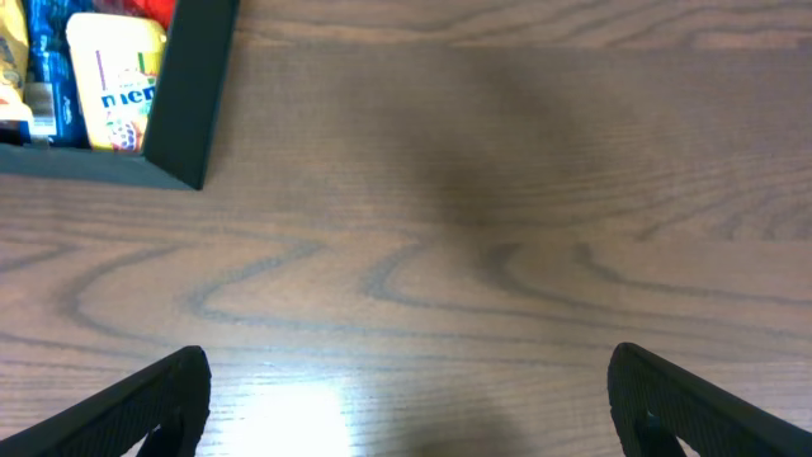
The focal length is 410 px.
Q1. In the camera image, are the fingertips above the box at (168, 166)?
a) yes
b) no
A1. b)

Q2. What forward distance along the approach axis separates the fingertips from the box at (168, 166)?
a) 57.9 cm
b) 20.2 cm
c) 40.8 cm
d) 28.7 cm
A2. b)

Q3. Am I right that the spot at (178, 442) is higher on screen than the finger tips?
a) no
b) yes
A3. a)

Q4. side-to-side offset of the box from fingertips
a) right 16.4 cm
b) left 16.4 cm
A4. b)

